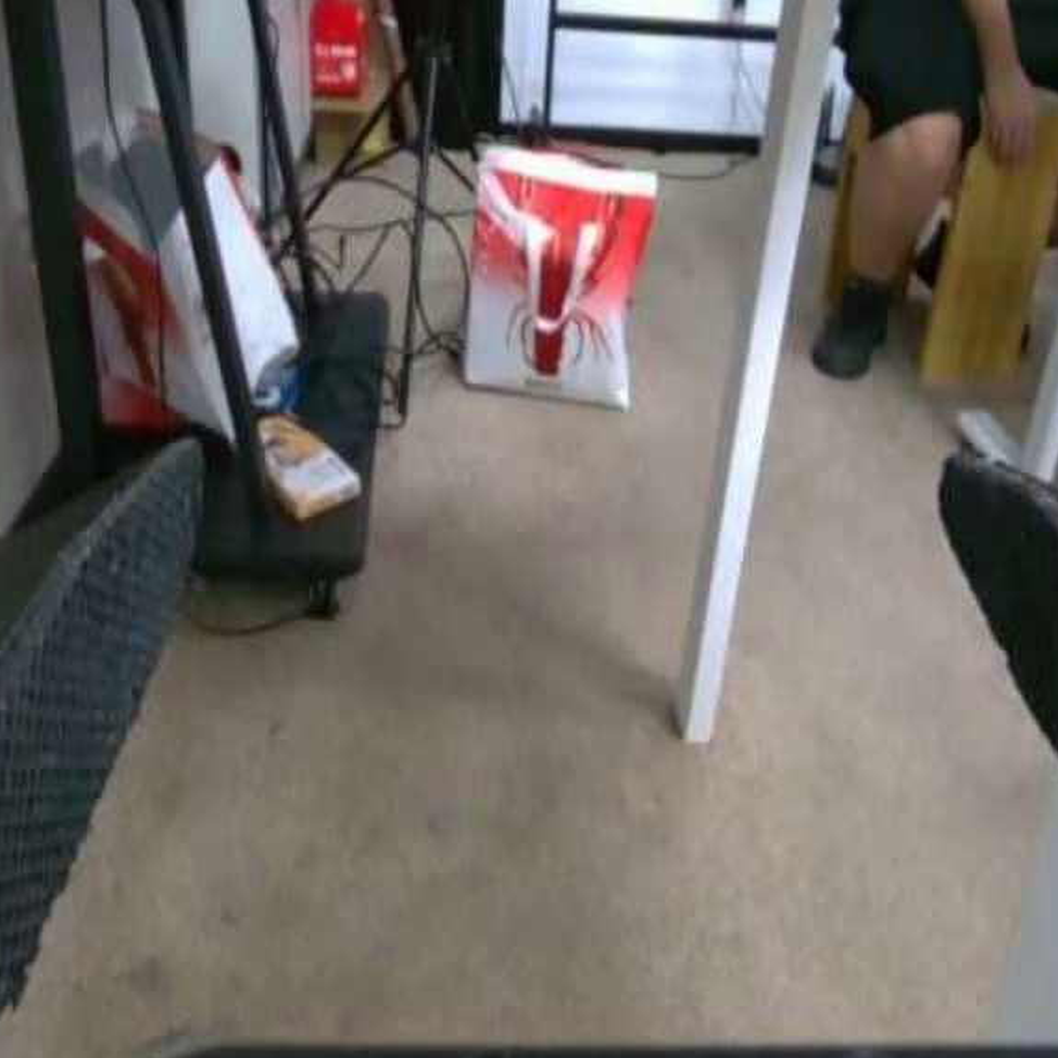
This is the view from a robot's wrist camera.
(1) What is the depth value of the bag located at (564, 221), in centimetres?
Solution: The z-distance from the camera to the bag located at (564, 221) is 145 centimeters.
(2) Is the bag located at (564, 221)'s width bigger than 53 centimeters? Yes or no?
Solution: No.
